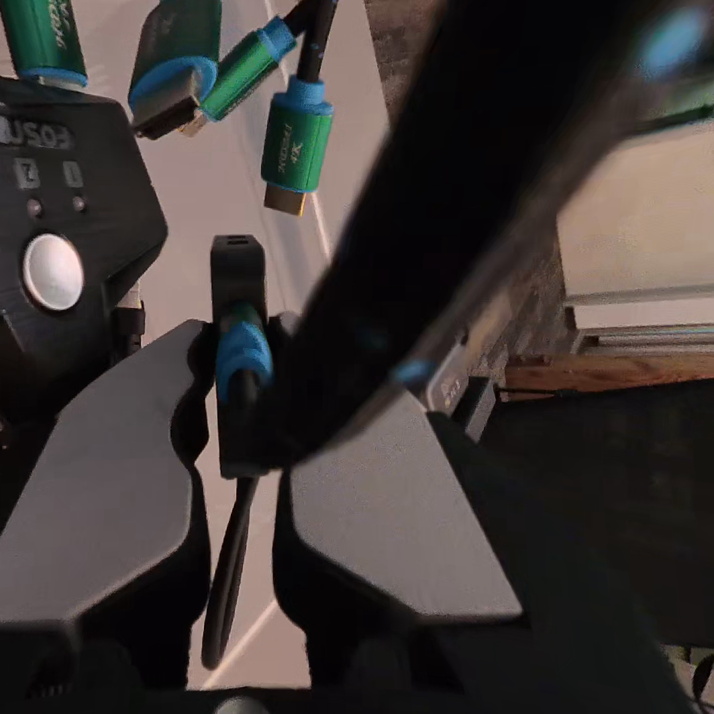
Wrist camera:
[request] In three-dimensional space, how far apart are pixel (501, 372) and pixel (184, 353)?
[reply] 2961 millimetres
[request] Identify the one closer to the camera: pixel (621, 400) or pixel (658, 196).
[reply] pixel (621, 400)
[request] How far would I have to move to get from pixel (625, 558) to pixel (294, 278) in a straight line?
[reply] 648 millimetres
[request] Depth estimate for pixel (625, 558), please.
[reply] 768 millimetres
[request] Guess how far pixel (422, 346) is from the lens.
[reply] 52 millimetres
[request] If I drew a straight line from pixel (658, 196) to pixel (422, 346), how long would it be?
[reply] 4056 millimetres
